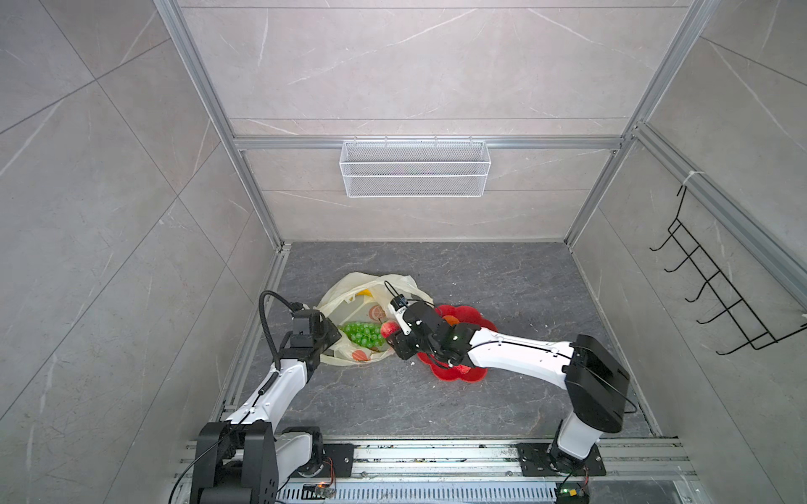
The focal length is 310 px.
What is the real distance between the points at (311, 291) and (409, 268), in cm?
36.2
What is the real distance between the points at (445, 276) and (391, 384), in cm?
43.1
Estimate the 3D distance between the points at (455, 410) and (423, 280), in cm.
44.9
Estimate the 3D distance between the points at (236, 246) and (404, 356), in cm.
66.7
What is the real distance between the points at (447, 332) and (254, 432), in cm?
38.3
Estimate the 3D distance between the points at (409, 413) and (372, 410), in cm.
10.2
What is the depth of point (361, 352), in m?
0.85
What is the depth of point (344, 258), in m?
1.18
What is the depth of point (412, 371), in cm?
89.6
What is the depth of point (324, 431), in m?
0.80
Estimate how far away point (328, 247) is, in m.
1.21
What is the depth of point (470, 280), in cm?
110.9
